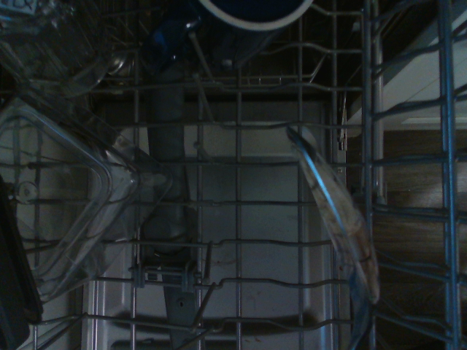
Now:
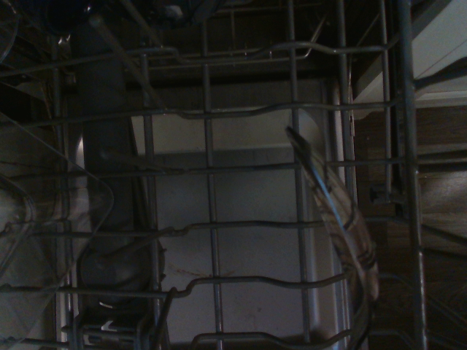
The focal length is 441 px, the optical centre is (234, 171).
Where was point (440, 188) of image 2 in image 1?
[421, 200]
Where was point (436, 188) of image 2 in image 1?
[418, 200]
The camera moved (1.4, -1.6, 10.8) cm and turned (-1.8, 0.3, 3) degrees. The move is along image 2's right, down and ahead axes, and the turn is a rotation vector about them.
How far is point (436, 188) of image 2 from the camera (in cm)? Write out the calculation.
In image 1: (418, 200)
Lens distortion: small
With the camera's turn undone = (418, 200) rotated by (1.8, -0.3, -3) degrees = (416, 176)
Parallax in x = 416 - 436 = -20 px
Pixels from centre = 416 - 234 = 182 px
Depth = (focal length * move right - pixels from centre * move ahead) / parallax = (441 * 1.4 - 182 * 10.8) / (-20) = (617.4 - 1965.6) / (-20) = -1348.2 / (-20) = 67.4 cm
